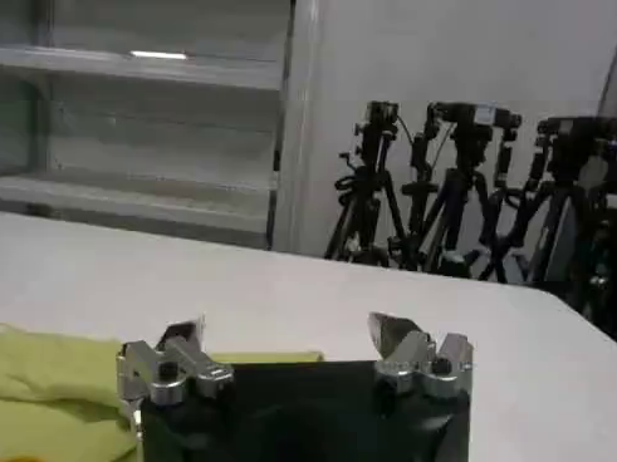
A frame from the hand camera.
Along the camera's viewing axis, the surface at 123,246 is 57.4 cm out.
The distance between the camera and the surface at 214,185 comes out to 144.6 cm.
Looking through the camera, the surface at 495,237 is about 129.2 cm away.
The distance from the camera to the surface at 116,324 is 36.7 cm.
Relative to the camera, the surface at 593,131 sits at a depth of 109.5 cm.
